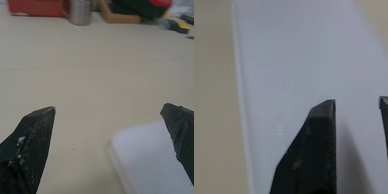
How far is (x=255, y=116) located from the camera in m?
0.147

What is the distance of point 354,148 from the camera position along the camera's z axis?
4.01 inches

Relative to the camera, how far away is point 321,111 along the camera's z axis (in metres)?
0.084

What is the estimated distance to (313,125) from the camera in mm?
77

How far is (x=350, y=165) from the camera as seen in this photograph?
0.321ft

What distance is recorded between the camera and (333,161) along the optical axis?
2.81 inches

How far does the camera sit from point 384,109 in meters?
0.089

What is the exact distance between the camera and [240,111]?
0.153m
